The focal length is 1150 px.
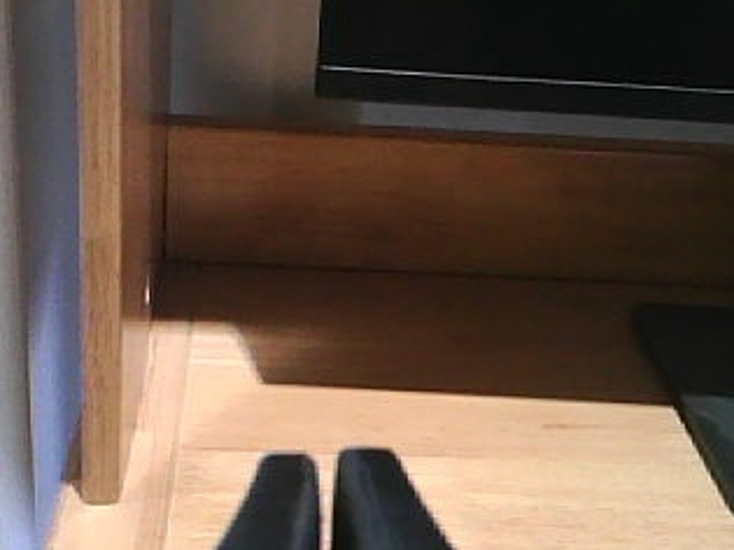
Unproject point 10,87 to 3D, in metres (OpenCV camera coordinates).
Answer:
(-0.156, -0.082, 0.497)

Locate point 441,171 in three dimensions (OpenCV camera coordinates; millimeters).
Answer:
(40, -57, 630)

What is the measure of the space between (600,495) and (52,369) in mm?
289

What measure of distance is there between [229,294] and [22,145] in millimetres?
142

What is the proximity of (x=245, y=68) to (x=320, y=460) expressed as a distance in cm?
24.8

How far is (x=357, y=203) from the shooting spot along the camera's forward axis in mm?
635

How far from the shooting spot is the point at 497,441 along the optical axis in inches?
20.22

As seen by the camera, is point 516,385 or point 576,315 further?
point 576,315

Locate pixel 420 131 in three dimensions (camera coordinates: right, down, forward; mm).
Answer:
(29, -79, 632)

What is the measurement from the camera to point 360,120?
63.9cm

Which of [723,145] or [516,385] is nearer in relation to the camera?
[516,385]

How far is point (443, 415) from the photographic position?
528 mm

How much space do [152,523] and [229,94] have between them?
0.283 m

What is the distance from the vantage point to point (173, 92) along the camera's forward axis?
2.075ft

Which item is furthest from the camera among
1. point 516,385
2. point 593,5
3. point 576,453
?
point 516,385

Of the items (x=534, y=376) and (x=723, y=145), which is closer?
(x=534, y=376)

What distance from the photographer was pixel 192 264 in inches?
25.10

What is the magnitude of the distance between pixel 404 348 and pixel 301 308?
0.202 feet

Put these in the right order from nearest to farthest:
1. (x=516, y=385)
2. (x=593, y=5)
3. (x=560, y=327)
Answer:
1. (x=593, y=5)
2. (x=516, y=385)
3. (x=560, y=327)

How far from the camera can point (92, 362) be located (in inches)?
16.38

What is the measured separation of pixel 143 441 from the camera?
48.6cm

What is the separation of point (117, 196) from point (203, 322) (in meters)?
0.197

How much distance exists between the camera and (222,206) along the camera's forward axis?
0.629 m
